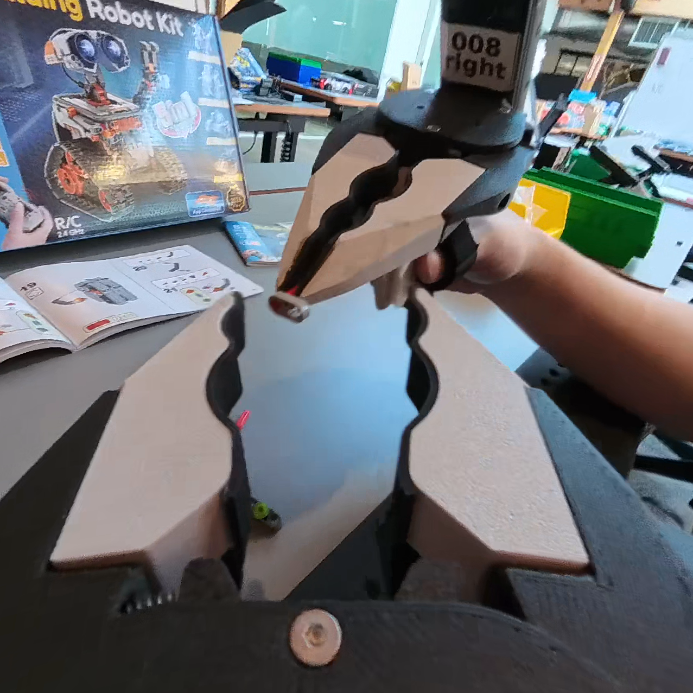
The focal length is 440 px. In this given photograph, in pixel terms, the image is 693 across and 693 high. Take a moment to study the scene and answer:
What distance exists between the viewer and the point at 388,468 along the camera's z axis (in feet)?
0.920

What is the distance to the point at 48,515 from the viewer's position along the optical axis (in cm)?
6.7

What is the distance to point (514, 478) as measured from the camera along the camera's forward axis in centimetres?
7.5

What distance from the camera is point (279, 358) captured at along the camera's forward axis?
0.349 metres

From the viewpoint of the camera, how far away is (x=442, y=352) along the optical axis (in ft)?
0.341

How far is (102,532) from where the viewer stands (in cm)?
6.5

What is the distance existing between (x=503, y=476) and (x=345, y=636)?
0.122ft

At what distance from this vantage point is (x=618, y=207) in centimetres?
76.1

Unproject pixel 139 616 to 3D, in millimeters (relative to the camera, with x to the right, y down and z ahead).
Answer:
(-25, 32, 52)

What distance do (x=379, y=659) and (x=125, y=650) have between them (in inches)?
1.12

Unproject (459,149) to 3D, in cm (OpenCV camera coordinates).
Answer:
(5.1, -9.0, 19.8)

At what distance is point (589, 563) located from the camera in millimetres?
64

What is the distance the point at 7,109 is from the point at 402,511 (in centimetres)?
45.4

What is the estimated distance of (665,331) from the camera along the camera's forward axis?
316 mm

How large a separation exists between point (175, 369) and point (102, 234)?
0.400 metres

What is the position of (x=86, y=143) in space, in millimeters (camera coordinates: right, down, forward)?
(-246, -192, 395)
